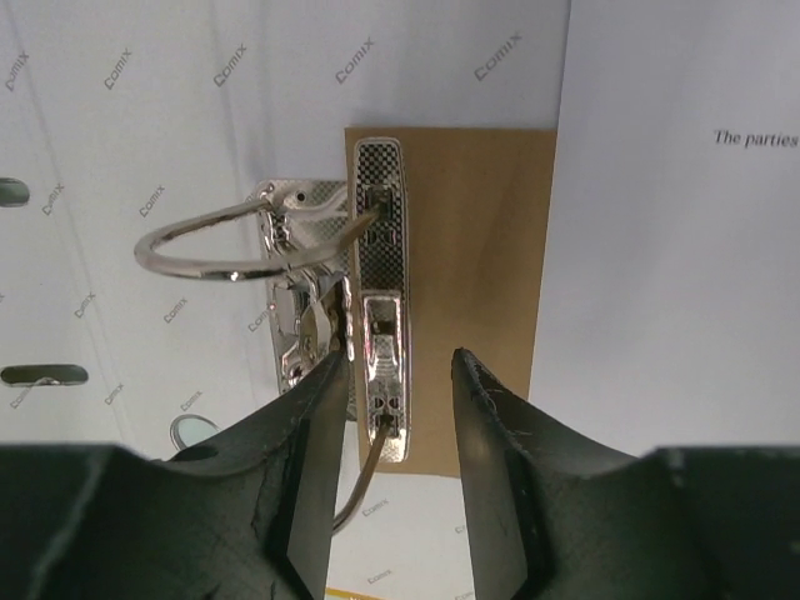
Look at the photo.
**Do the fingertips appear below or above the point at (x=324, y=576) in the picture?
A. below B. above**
B. above

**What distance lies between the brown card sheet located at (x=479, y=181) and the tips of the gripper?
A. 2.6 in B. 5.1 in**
A. 2.6 in

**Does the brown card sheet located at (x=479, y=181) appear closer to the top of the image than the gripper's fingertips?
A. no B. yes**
B. yes

